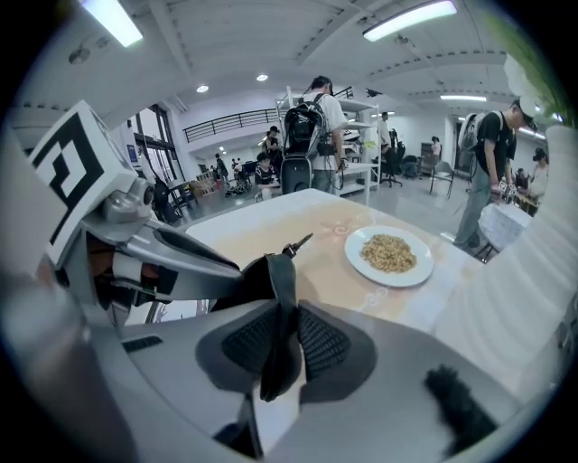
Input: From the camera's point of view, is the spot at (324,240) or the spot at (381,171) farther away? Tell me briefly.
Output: Farther: the spot at (381,171)
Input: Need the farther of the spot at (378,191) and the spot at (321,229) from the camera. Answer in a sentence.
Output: My answer is the spot at (378,191).
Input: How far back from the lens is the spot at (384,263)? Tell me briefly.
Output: Close to 177 millimeters.
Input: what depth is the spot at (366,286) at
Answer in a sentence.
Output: The spot at (366,286) sits about 164 millimeters away.
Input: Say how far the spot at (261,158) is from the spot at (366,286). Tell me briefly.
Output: About 2399 millimeters.
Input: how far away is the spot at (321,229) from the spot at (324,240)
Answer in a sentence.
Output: That's roughly 43 millimeters.
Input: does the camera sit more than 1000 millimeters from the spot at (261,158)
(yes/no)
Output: yes
